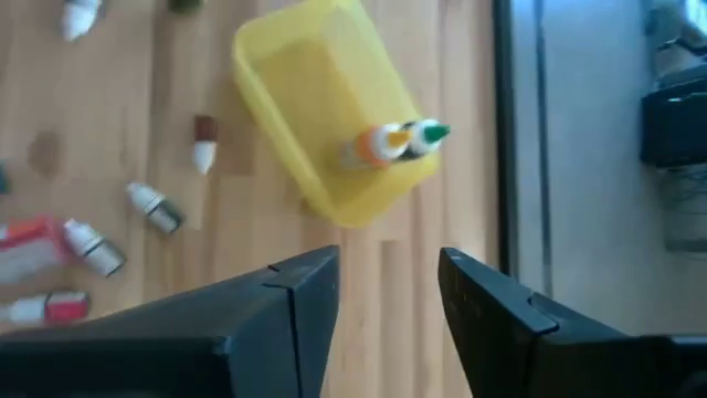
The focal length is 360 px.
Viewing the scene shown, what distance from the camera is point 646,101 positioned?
8.247 ft

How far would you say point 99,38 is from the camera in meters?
0.28

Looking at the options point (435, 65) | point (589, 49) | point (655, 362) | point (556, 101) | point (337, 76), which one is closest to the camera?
point (655, 362)

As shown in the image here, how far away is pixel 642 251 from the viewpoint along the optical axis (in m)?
2.37

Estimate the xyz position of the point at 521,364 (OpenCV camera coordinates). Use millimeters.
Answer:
(28, 29, 62)

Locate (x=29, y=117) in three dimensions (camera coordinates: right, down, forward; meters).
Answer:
(-0.241, -0.060, 0.258)

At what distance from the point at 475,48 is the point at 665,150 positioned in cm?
272.8

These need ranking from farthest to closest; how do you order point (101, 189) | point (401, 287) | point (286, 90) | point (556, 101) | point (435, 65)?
1. point (556, 101)
2. point (435, 65)
3. point (401, 287)
4. point (286, 90)
5. point (101, 189)

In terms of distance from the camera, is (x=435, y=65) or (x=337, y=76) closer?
(x=337, y=76)

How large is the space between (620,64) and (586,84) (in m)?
0.46

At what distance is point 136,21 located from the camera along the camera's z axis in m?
0.29

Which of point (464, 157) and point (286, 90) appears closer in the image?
point (286, 90)

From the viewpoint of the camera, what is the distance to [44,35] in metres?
0.26

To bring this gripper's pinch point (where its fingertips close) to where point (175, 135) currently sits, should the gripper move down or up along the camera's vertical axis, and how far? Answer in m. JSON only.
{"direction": "up", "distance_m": 0.074}

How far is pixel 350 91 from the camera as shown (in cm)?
38.5

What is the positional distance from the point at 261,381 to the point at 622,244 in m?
2.79

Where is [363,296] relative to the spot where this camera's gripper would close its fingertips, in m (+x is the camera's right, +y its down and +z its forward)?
(-0.007, 0.085, 0.274)

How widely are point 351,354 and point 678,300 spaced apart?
3.24 m

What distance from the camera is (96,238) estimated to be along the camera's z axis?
0.26m

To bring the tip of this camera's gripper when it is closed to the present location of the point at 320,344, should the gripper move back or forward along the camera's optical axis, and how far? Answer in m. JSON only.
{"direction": "back", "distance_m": 0.030}

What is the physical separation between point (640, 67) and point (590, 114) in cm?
75.9

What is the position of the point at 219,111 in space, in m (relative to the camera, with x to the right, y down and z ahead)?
(-0.127, -0.080, 0.321)

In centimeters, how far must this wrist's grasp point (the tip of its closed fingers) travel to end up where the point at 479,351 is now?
3.8

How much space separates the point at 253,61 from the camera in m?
0.34

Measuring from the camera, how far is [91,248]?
0.847ft

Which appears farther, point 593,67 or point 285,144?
point 593,67

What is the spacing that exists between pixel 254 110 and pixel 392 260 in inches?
8.45
